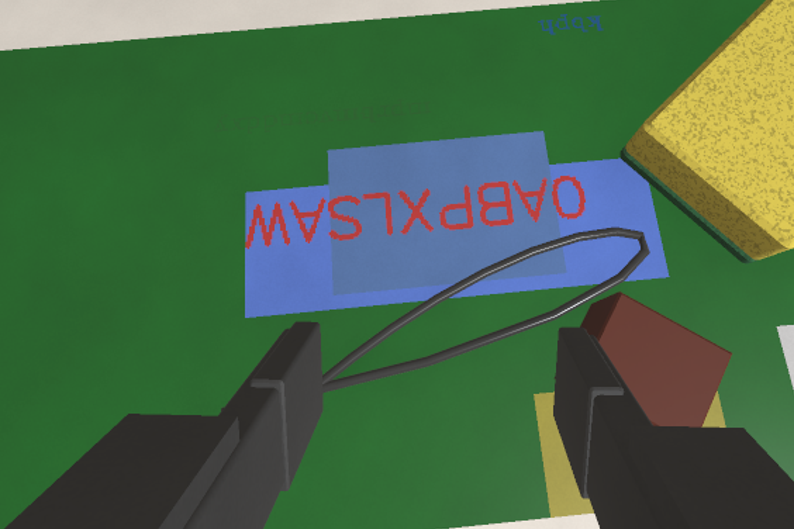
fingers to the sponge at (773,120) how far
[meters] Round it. around 0.15m
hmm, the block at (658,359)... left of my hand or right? right
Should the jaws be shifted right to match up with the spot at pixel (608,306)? yes
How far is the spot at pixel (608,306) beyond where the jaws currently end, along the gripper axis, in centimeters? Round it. around 3cm
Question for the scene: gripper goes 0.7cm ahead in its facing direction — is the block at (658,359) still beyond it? yes
